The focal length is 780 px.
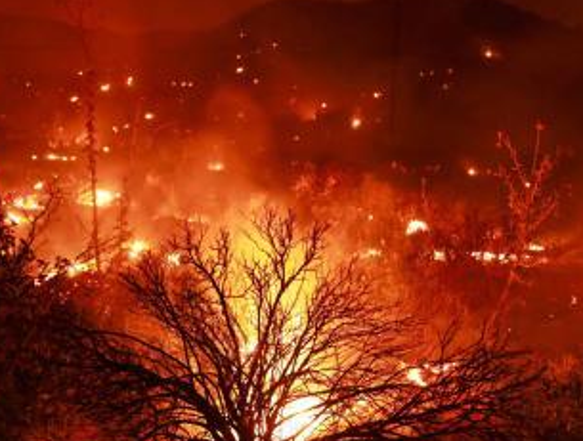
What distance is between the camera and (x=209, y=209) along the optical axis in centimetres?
3371

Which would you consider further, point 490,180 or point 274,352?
point 490,180

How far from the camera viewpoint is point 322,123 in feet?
154

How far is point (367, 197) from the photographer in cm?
2853

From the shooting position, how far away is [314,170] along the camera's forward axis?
33.1 metres

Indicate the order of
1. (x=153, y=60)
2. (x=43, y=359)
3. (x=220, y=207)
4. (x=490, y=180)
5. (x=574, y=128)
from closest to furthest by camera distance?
(x=43, y=359) < (x=220, y=207) < (x=490, y=180) < (x=574, y=128) < (x=153, y=60)

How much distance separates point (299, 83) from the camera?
57304 millimetres

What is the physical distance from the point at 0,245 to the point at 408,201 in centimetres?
2362

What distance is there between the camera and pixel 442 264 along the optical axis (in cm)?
2435

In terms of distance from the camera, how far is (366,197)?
94.1ft

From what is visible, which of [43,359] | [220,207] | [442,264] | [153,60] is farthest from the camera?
[153,60]

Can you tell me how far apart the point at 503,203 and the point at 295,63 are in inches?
1371

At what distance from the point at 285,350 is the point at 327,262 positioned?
30.5 feet

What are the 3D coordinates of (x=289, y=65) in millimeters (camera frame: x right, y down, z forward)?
(-188, -12379, 62881)

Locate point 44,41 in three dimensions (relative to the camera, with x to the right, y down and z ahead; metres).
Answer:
(-12.62, -9.25, 38.80)

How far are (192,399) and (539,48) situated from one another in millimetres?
63405

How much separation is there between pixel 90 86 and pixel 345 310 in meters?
16.3

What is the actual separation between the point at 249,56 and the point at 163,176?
1047 inches

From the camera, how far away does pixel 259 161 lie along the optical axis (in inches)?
1582

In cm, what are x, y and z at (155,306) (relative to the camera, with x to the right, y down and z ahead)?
(-181, 115, 1038)

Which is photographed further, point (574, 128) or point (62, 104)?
point (574, 128)

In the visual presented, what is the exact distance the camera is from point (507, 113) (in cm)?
5073

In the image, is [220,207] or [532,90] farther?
[532,90]
